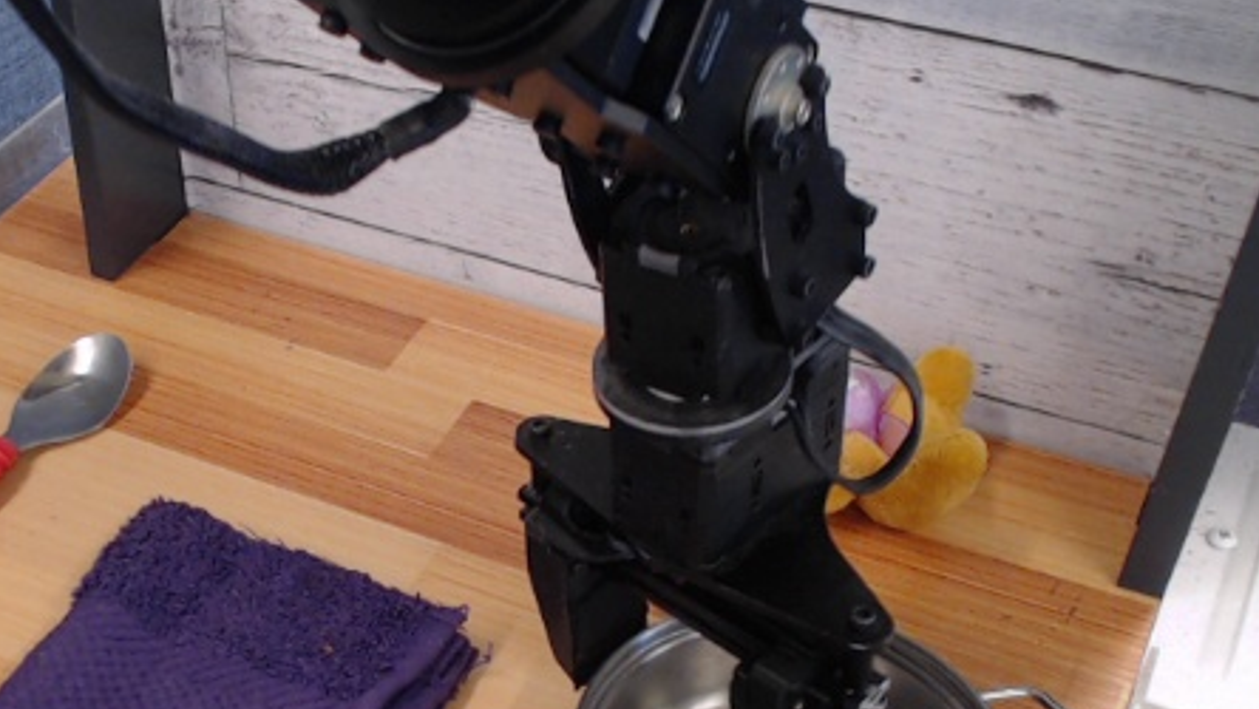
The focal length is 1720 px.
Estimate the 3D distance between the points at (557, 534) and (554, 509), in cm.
0.7
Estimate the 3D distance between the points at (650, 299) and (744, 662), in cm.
8.9
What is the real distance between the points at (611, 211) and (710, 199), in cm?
2.1
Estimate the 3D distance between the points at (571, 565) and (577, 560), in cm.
0.2
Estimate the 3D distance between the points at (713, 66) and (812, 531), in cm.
12.8
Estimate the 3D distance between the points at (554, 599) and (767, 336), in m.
0.106
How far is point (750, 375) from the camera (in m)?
0.338
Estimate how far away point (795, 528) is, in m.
0.373
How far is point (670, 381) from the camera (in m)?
0.337
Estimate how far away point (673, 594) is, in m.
0.391
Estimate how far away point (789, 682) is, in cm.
36.2
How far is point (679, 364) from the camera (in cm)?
33.3
